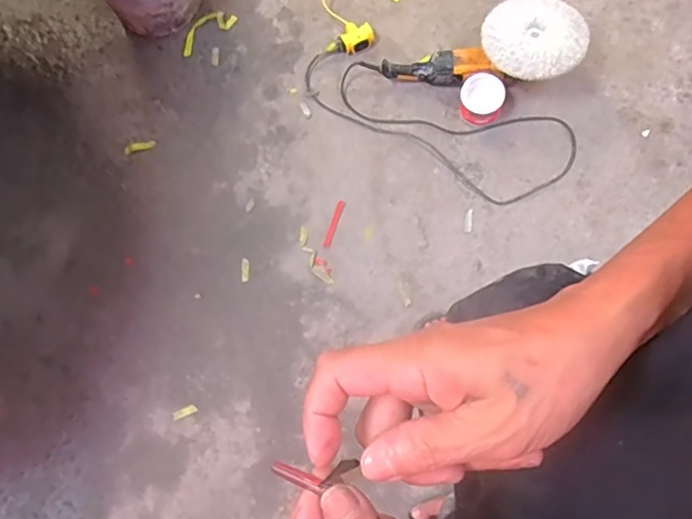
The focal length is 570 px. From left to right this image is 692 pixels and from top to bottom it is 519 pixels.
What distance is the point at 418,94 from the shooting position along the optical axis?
145.8 centimetres

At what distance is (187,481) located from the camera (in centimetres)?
129.3

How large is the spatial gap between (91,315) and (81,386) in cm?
17.2

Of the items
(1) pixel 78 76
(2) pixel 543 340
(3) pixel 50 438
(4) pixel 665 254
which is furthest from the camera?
(1) pixel 78 76

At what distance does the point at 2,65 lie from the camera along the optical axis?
150.3 centimetres

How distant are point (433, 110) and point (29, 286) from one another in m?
1.112

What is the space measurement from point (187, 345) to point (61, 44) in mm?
916

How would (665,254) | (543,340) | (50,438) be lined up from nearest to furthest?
1. (543,340)
2. (665,254)
3. (50,438)

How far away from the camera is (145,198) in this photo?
56.81 inches

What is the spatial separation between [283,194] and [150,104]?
0.431 metres

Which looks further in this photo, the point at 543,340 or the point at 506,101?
the point at 506,101

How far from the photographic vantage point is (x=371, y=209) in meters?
1.409

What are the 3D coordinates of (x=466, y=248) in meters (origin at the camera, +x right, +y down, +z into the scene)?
(0.292, -0.025, 1.374)

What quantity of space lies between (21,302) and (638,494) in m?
1.485

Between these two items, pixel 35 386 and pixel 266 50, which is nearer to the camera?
pixel 35 386

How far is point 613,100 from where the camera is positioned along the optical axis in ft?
4.696

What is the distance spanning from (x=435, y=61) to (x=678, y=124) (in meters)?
0.623

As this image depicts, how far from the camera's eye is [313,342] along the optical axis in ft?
4.437

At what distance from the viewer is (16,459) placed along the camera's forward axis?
1310 millimetres

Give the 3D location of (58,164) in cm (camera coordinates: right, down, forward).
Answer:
(-73.8, -24.3, 145.4)

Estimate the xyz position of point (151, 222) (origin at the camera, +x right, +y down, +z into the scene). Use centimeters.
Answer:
(-49.1, -9.2, 142.9)

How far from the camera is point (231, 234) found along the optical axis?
141.5cm
